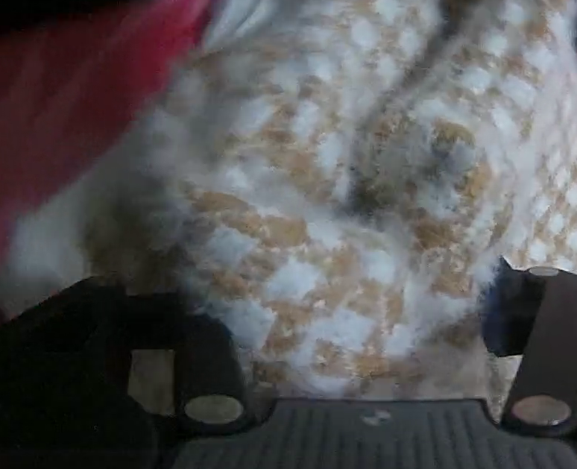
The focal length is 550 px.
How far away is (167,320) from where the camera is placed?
0.09 metres

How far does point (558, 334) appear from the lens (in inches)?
2.84

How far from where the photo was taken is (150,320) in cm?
8.9

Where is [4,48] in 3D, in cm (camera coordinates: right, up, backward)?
(-14.2, 8.2, -23.6)

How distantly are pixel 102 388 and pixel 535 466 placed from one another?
0.166ft

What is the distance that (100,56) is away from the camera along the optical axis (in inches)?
9.84

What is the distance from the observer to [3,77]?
23.6cm

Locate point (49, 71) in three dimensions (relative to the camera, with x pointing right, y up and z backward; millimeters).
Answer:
(-117, 72, -242)

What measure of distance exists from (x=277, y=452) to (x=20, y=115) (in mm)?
233

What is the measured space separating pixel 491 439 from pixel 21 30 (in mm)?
265

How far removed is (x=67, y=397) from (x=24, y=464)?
0.040 ft

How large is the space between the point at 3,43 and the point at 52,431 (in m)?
0.24

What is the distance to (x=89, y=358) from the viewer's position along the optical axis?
73 millimetres

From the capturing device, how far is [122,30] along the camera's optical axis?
9.95 inches

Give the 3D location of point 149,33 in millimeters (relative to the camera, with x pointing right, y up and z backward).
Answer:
(-71, 96, -256)

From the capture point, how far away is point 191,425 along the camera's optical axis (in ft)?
0.21

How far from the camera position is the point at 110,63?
0.25 meters
